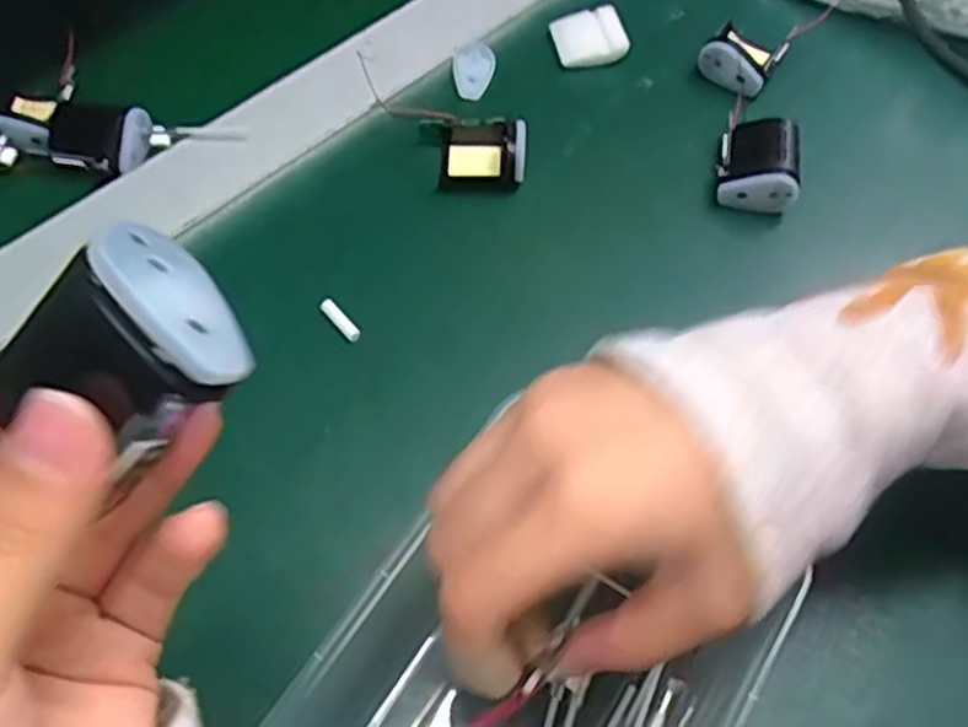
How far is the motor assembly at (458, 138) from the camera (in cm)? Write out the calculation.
Endpoints: (375, 102), (528, 131)
Actual span ≈ 7.5 cm
Span in pixels = √((528 − 375)² + (131 − 102)²) = 156 px
Focal length ≈ 830 px
Depth = focal length × actual span / span in pixels = 830 × 7.5 / 156 = 39.9 cm
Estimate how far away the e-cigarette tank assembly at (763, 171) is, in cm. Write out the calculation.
Endpoints: (764, 118), (765, 214)
Actual span ≈ 4.6 cm
Span in pixels = √((765 − 764)² + (214 − 118)²) = 96 px
Depth = focal length × actual span / span in pixels = 830 × 4.6 / 96 = 39.8 cm
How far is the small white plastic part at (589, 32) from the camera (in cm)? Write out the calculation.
Endpoints: (555, 50), (624, 27)
Actual span ≈ 3.9 cm
Span in pixels = √((624 − 555)² + (50 − 27)²) = 73 px
Depth = focal length × actual span / span in pixels = 830 × 3.9 / 73 = 44.3 cm
